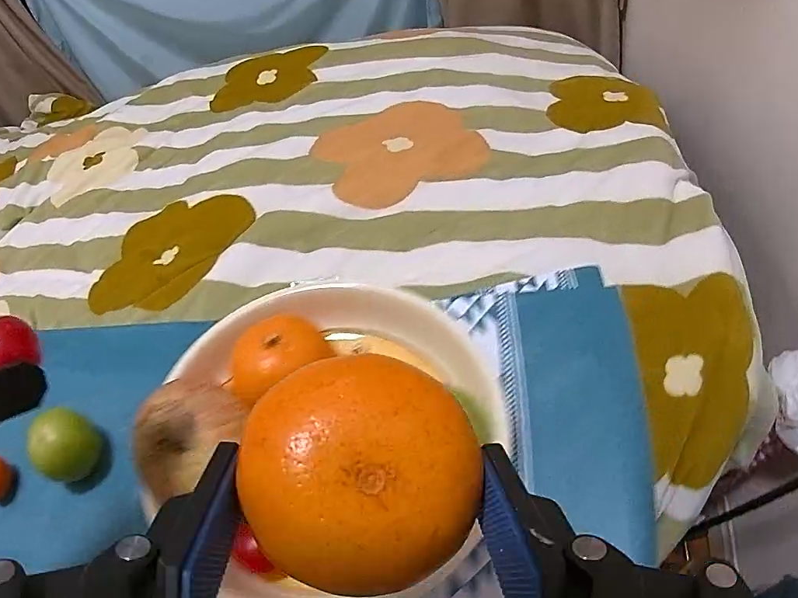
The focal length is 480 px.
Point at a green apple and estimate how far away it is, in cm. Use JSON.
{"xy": [64, 443], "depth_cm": 25.8}
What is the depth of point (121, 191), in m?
0.850
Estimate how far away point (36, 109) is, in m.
1.297
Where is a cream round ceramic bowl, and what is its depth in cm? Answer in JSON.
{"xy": [366, 310], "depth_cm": 29.4}
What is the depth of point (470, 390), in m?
0.250
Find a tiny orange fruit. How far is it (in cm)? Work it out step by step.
Pixel: (276, 345)
Edge pixels: (232, 376), (315, 327)
Apparent size = √((315 − 232)² + (376 − 327)²) = 96 px
True size ≈ 5.3 cm
Distance = focal length × true size ÷ apparent size = 480 × 5.3 ÷ 96 = 26.5 cm
